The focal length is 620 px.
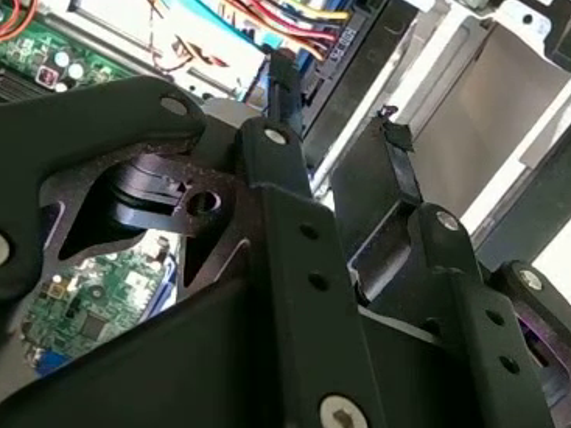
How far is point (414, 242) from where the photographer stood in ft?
0.396

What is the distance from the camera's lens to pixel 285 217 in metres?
0.093

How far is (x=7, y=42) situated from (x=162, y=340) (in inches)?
12.85

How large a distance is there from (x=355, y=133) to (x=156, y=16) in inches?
7.06

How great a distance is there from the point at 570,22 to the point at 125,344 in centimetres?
16.0

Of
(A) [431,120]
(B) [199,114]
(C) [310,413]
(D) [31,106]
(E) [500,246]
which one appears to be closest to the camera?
(C) [310,413]

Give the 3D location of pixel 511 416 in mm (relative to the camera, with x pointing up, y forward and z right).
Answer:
(-25, 77, 28)

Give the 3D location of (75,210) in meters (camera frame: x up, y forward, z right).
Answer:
(0.001, 0.096, -0.032)

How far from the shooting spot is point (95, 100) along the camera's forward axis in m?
0.099

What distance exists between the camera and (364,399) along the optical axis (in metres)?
0.069

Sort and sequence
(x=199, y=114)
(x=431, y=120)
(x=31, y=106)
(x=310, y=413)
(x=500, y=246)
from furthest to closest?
1. (x=431, y=120)
2. (x=500, y=246)
3. (x=199, y=114)
4. (x=31, y=106)
5. (x=310, y=413)

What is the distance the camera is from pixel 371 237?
12.9 centimetres

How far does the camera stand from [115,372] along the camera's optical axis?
66mm

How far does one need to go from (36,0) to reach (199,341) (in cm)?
30.4

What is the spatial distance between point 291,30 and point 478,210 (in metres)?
0.086

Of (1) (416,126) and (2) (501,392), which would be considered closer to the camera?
(2) (501,392)

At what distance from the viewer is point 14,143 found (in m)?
0.082

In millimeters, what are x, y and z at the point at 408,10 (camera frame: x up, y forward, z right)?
(64, 187, 38)

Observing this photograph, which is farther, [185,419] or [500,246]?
[500,246]

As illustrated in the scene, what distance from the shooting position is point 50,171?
82 mm

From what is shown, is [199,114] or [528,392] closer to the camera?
[528,392]

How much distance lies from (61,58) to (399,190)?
0.272 meters

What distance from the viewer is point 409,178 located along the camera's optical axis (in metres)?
0.136
